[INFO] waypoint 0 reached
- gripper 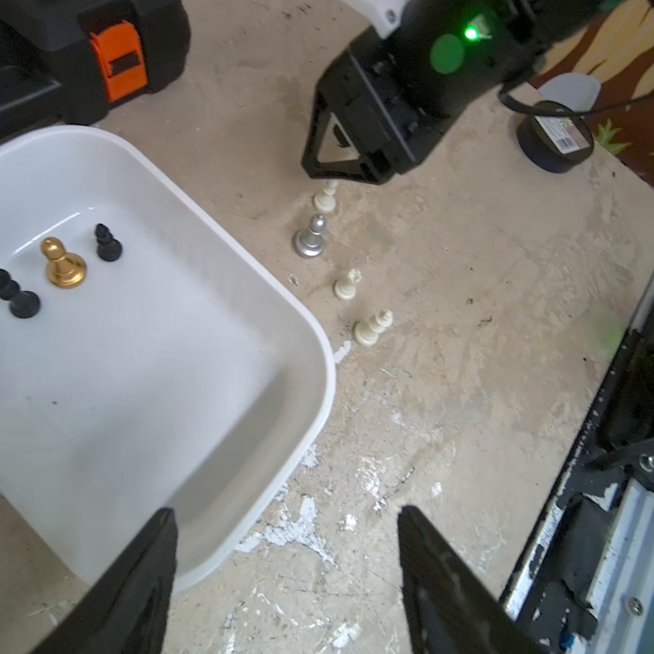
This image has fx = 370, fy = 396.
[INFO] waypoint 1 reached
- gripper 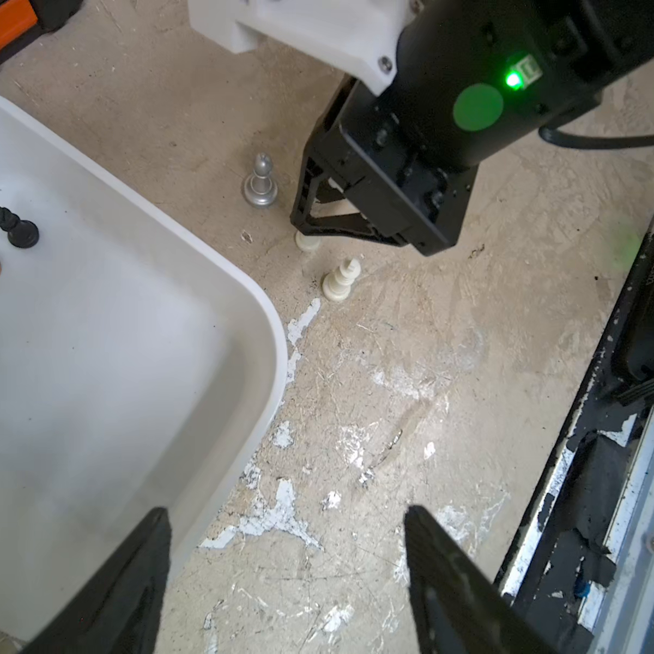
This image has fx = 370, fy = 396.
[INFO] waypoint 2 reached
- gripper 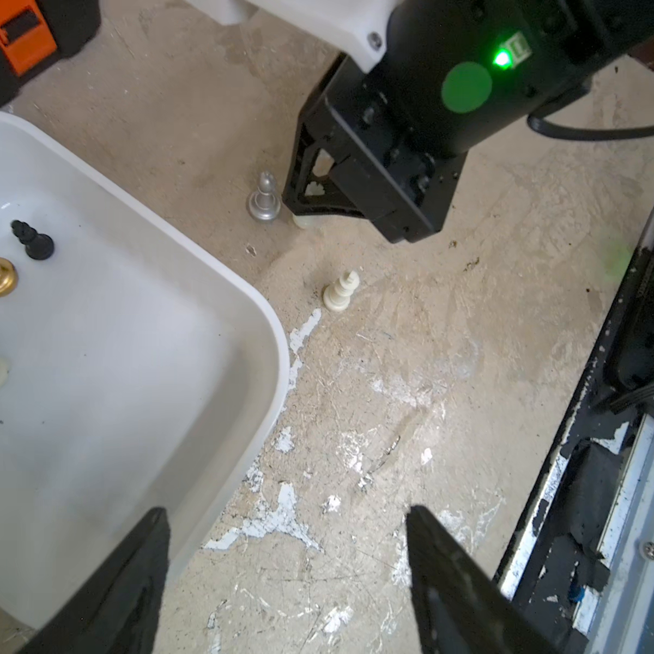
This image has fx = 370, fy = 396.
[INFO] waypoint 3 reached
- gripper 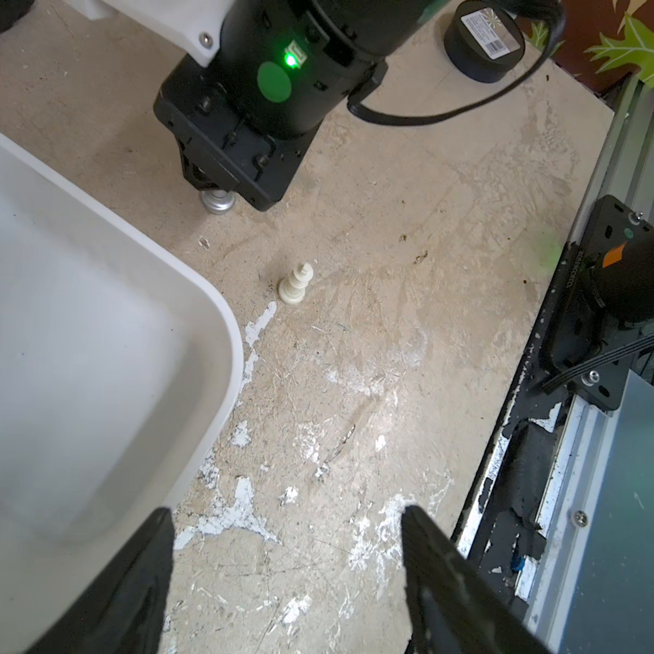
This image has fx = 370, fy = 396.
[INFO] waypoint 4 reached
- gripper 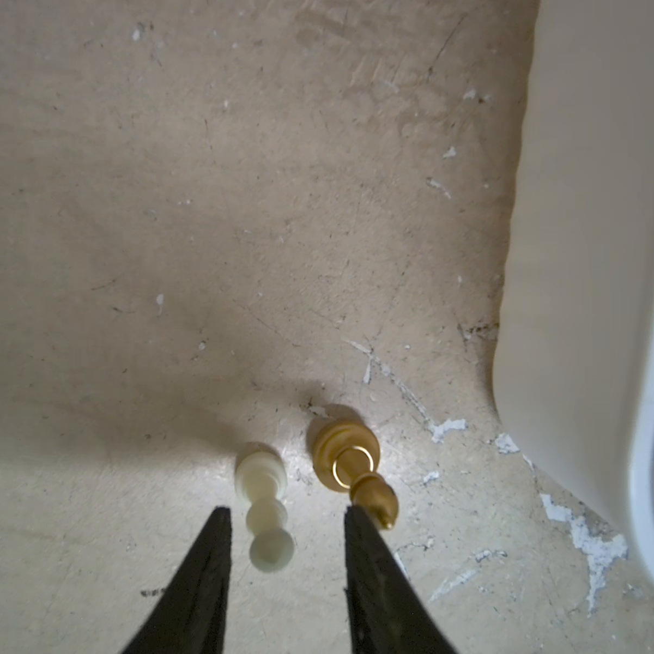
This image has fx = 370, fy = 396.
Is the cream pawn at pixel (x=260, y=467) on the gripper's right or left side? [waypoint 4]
Measured against the claw, the cream pawn at pixel (x=260, y=467) lies left.
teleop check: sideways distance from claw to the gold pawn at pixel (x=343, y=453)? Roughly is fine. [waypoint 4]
Centering the tool tip on the gold pawn at pixel (x=343, y=453) calls for a sideways translation of 2 centimetres to the right.
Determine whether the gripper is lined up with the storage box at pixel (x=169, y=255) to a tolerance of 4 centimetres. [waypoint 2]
no
